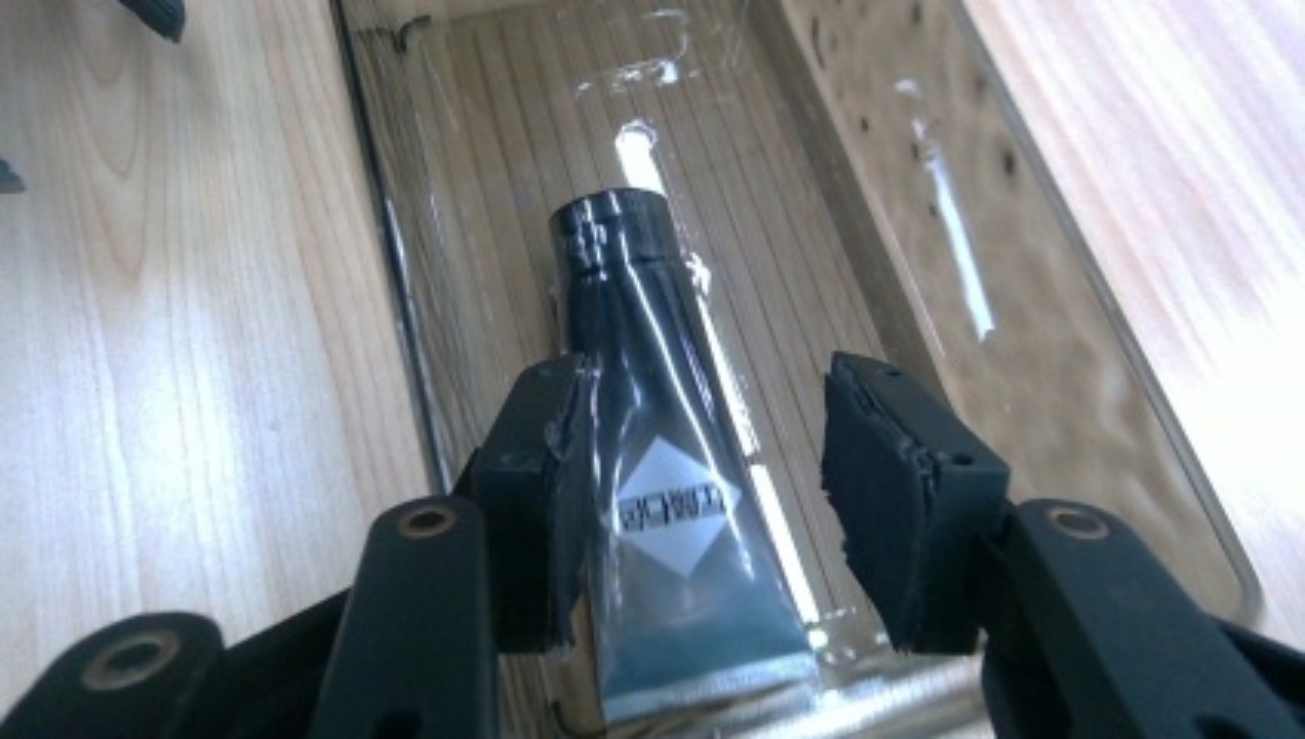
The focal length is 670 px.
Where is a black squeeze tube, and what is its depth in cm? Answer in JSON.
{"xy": [700, 638], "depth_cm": 16.2}
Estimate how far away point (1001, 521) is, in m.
0.071
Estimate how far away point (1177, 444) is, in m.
0.147
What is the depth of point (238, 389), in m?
0.213
